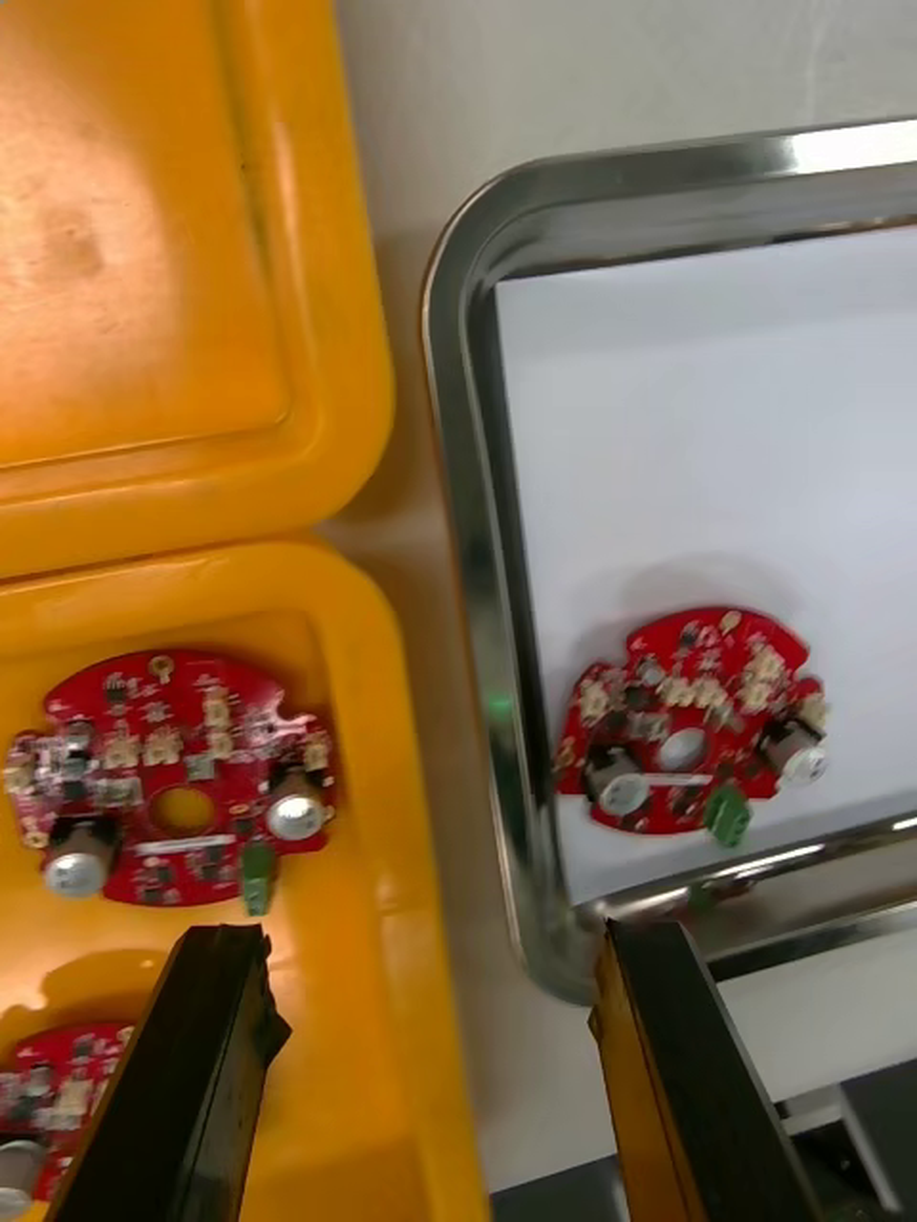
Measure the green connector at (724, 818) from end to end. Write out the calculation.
True span ≈ 1.7 cm
Edges: (711, 832), (744, 799)
Apparent span = √((744 − 711)² + (832 − 799)²) = 47 px
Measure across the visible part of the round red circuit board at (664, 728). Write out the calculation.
True span ≈ 8.8 cm
Edges: (556, 775), (798, 672)
Apparent span = √((798 − 556)² + (775 − 672)²) = 263 px
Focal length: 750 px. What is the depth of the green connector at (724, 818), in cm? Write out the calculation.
Depth = focal length × true span ÷ apparent span = 750 × 1.7 ÷ 47 = 27.1 cm
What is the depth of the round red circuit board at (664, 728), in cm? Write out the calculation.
Depth = focal length × true span ÷ apparent span = 750 × 8.8 ÷ 263 = 25.1 cm
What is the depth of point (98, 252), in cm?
19.3
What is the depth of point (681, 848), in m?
0.274
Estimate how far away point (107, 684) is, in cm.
20.6
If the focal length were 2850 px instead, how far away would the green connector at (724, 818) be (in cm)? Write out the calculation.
Depth = focal length × true span ÷ apparent span = 2850 × 1.7 ÷ 47 = 103.1 cm
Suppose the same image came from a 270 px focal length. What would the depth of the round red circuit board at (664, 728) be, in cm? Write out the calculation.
Depth = focal length × true span ÷ apparent span = 270 × 8.8 ÷ 263 = 9.0 cm
